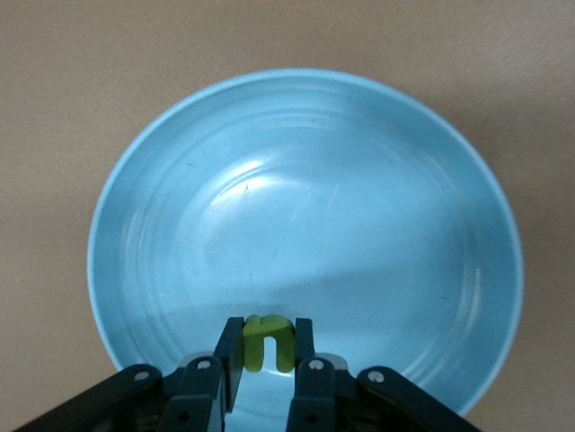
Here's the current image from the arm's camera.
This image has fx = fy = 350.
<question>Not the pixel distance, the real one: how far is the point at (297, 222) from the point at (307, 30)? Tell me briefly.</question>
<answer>The distance is about 90 mm.</answer>
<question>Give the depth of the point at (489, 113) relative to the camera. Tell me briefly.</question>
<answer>About 162 mm from the camera.</answer>
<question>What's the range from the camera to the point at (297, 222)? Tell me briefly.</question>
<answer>The depth is 175 mm.</answer>
